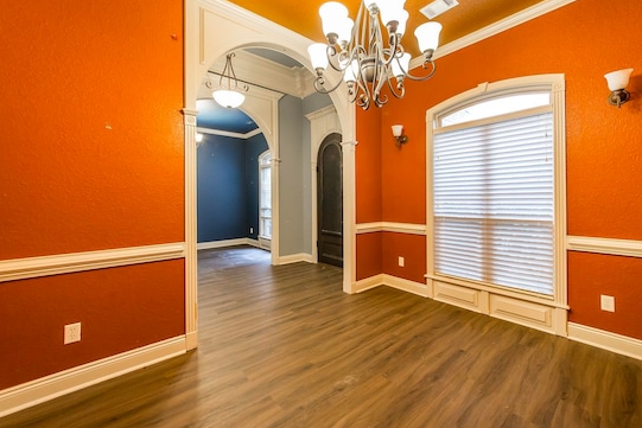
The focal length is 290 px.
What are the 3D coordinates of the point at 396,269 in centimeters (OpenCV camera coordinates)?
(105, 74, 391)

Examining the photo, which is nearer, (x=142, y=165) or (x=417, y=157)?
(x=142, y=165)

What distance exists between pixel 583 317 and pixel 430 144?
7.21 feet

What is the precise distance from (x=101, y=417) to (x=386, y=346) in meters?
1.90

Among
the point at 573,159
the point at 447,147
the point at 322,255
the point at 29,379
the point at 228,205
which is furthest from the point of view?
the point at 228,205

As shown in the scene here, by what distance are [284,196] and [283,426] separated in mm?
4175

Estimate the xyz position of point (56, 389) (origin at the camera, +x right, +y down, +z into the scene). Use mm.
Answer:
(-1656, 1099, 2020)

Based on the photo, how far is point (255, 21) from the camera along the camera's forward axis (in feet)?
9.03

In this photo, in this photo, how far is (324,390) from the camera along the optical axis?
6.35 feet

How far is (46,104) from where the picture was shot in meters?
1.92

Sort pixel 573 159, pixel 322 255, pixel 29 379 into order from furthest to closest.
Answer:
pixel 322 255 > pixel 573 159 > pixel 29 379

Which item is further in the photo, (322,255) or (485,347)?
(322,255)

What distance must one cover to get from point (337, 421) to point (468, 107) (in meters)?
3.14

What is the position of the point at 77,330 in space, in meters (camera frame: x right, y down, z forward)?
(-1.60, 0.76, 2.09)

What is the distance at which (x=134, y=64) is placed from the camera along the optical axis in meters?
2.18

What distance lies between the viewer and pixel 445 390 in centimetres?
189

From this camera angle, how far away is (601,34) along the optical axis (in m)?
2.11

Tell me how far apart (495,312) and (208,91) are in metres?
5.07

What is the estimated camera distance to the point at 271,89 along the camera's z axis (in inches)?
200

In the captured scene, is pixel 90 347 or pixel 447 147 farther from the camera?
pixel 447 147

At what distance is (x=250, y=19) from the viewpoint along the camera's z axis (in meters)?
2.72

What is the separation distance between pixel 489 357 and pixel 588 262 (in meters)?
1.17

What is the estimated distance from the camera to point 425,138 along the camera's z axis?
11.2ft
